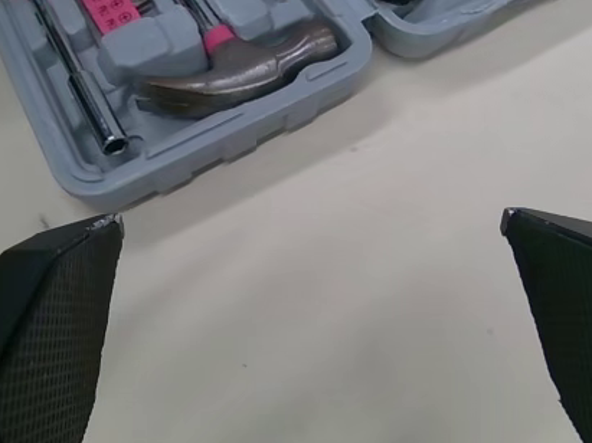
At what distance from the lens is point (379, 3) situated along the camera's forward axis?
212 mm

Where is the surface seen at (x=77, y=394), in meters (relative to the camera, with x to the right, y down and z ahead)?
(-0.030, 0.024, 0.078)

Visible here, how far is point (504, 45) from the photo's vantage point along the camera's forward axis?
0.22 metres

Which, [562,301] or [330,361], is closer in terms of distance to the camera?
[562,301]

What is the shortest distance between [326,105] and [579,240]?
0.462 feet

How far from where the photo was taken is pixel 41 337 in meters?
0.07

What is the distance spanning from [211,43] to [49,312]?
0.518ft

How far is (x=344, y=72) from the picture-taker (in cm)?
19.7

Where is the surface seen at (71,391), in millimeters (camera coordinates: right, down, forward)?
(-30, 23, 76)

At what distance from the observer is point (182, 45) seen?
0.20 m

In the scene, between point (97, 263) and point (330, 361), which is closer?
point (97, 263)

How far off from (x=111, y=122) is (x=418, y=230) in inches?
4.36

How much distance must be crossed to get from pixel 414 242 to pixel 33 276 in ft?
0.46

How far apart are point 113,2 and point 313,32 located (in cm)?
8.0

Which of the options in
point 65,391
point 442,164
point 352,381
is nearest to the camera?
point 65,391

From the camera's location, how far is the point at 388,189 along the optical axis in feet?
0.65

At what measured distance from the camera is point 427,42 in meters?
0.21

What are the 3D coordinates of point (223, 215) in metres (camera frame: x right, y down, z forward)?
(-0.024, -0.003, 0.192)

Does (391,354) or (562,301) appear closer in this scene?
(562,301)

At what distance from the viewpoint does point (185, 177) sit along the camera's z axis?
0.640 feet

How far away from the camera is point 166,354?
0.571ft

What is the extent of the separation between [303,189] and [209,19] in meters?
0.08

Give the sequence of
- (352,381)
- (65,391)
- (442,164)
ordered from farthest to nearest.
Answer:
(442,164), (352,381), (65,391)
